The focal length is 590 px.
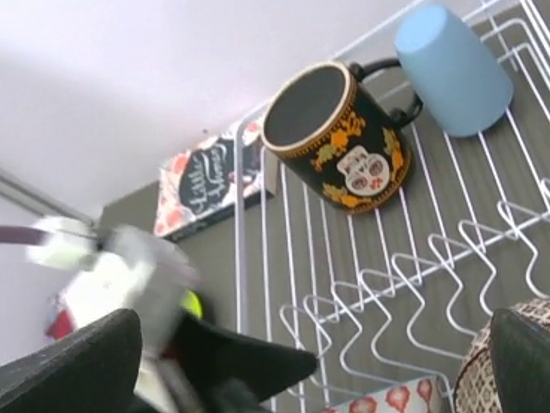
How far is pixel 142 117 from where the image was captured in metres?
0.823

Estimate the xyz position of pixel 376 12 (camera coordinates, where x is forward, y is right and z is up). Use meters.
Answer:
(0.648, 0.113, 0.213)

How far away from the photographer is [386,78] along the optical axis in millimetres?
672

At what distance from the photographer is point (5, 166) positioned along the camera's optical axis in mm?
940

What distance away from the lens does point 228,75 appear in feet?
2.440

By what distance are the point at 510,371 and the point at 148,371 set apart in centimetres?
17.1

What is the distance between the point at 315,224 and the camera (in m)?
0.640

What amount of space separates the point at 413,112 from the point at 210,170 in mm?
305

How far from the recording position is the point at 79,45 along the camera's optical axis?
730 millimetres

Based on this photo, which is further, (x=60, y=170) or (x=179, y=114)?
(x=60, y=170)

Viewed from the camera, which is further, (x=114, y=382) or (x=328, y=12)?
(x=328, y=12)

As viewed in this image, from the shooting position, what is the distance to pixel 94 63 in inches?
29.58

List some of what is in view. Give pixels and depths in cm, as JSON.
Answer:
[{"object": "dish rack", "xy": [449, 252], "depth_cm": 49.8}]

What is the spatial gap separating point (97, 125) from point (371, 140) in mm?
465

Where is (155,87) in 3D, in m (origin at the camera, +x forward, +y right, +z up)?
(0.773, -0.150, 0.151)

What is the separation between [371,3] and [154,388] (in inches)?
20.18

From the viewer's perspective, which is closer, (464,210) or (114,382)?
(114,382)

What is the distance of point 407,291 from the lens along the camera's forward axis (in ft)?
1.686
